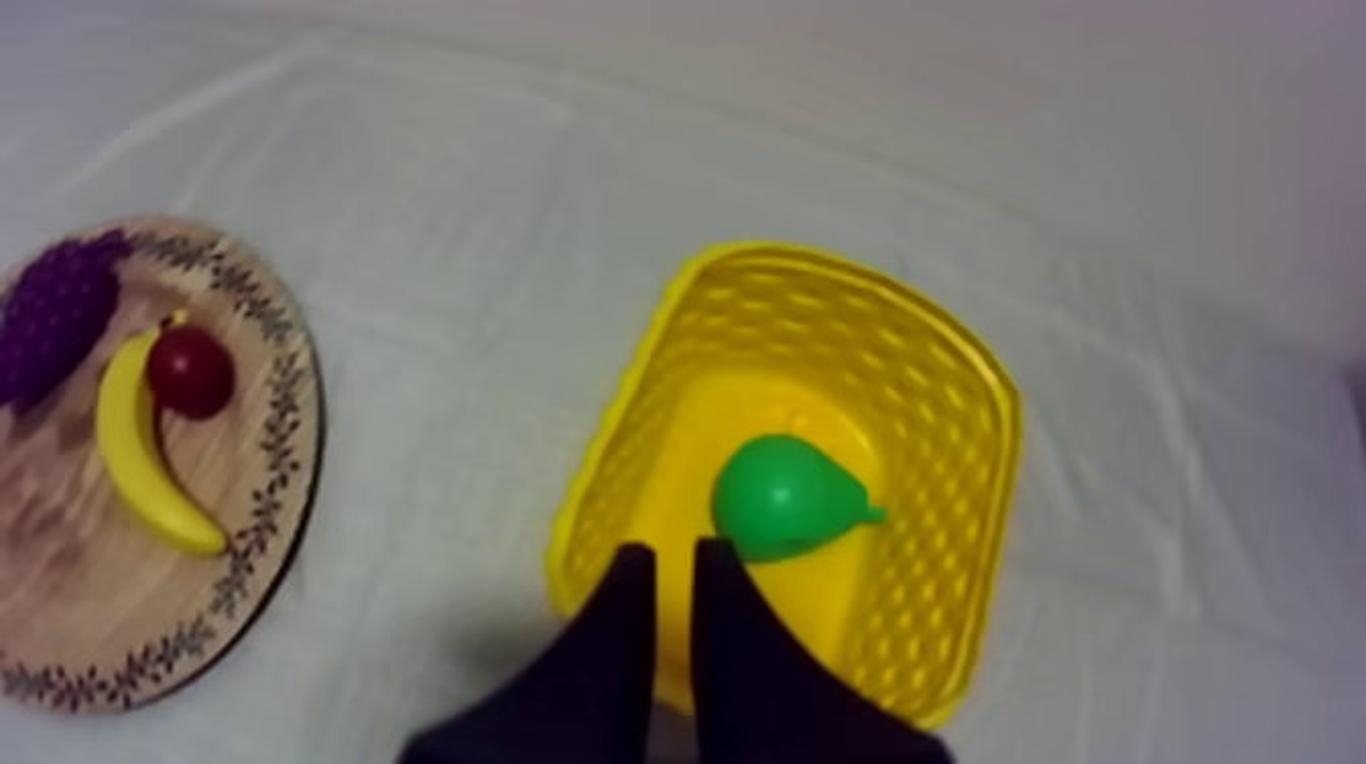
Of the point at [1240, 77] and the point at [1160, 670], the point at [1240, 77] is higher.
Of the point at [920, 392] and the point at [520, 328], the point at [520, 328] is lower.
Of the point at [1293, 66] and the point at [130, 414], the point at [130, 414] is lower.
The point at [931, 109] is 2 inches above the table.
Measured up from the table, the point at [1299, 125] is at 7 inches.
